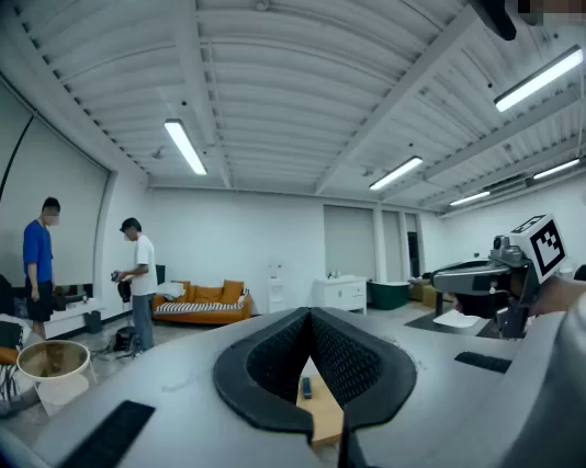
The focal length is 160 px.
Is the point at (194, 235) less than 2 m away from where the picture was taken? (yes/no)
Answer: No
Depth to the point at (251, 166), please.
Answer: Roughly 2.85 m
Which of these two is further from the camera: the point at (193, 207), the point at (340, 202)?
Answer: The point at (340, 202)
Which one is farther, camera-wise: the point at (288, 149) or the point at (241, 177)?
Answer: The point at (241, 177)
I'd like the distance from the camera to the point at (443, 274).
Answer: Roughly 0.17 m
Can you measure the point at (193, 207) to the point at (288, 149)?
Answer: Roughly 2.34 m
